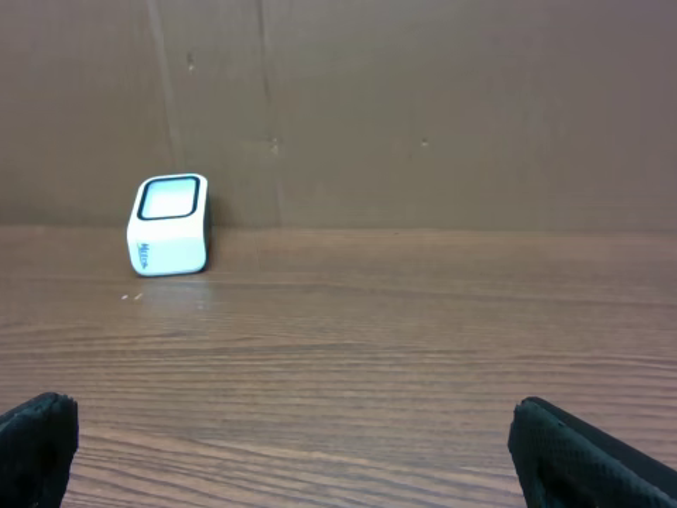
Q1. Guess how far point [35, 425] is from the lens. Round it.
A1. Close to 8 cm.

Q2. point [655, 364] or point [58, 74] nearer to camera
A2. Going with point [655, 364].

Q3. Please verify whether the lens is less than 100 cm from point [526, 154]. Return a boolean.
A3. True

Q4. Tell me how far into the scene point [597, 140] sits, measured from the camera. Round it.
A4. Depth: 56 cm.

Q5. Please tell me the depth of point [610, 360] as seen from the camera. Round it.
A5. 39 cm or so.

